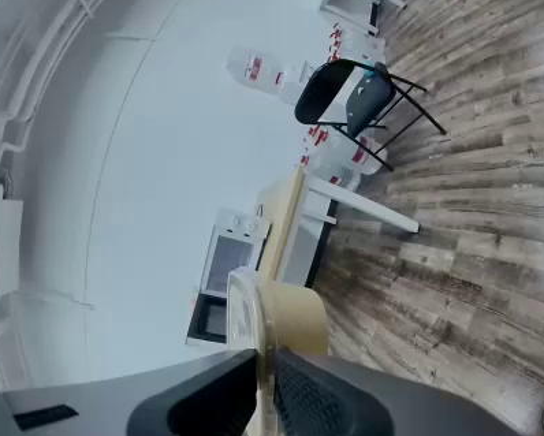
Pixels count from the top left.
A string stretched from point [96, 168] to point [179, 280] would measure 1.24 meters.
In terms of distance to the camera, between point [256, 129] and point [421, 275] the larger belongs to point [256, 129].
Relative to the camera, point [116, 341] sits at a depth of 1.52 meters.
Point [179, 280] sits 1.64 meters from the camera.
